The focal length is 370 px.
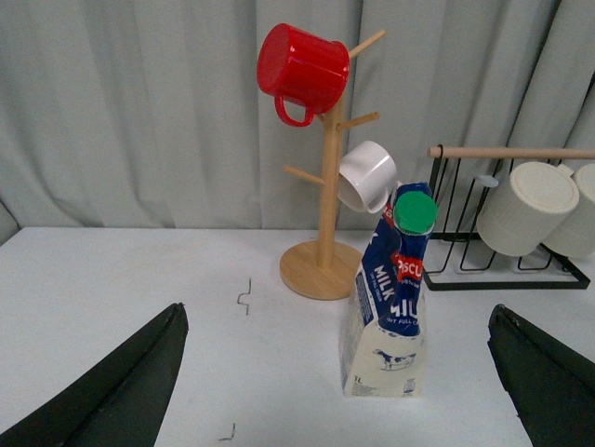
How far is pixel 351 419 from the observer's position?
344 mm

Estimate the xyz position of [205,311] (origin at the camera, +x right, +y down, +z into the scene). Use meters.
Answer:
(-0.114, 0.102, 0.461)

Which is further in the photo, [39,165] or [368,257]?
[39,165]

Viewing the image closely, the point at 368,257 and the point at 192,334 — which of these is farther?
the point at 192,334

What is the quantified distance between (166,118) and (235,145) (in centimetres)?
9.6

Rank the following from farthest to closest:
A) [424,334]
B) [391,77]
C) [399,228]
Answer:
[391,77], [424,334], [399,228]

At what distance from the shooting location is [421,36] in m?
0.438

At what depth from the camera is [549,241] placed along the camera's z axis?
466 mm

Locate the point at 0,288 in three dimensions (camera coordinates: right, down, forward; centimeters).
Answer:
(-39.6, 7.9, 48.9)

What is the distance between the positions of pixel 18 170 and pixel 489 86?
2.207 feet

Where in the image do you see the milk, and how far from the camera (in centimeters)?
(386,326), 29.0 centimeters

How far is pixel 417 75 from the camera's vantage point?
46.5 cm

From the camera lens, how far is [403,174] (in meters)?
0.555

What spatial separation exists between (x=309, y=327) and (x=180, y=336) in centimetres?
35.8

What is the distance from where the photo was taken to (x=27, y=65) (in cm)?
45.5

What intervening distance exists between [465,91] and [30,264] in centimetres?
66.0

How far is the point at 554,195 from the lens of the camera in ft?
1.339

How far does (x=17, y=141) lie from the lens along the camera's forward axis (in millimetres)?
513
